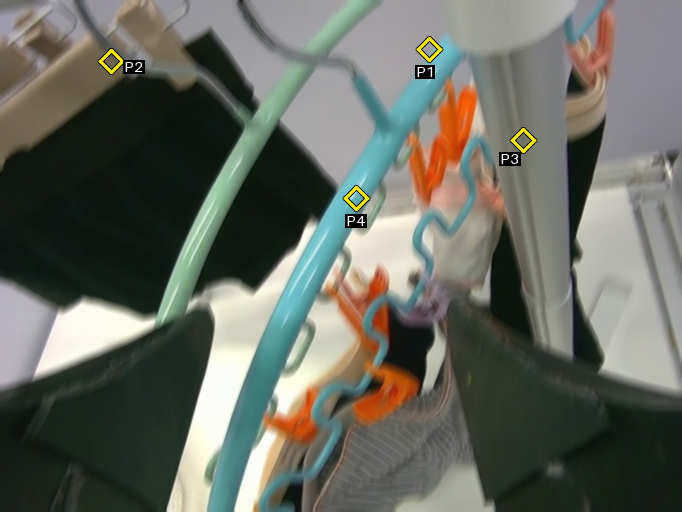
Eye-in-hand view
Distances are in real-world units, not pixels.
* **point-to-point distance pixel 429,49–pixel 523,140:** 42.7 centimeters
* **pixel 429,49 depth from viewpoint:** 48.2 centimeters
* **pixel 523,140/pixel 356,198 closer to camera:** pixel 523,140
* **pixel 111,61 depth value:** 26.6 centimeters
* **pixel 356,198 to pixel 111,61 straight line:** 22.6 centimeters
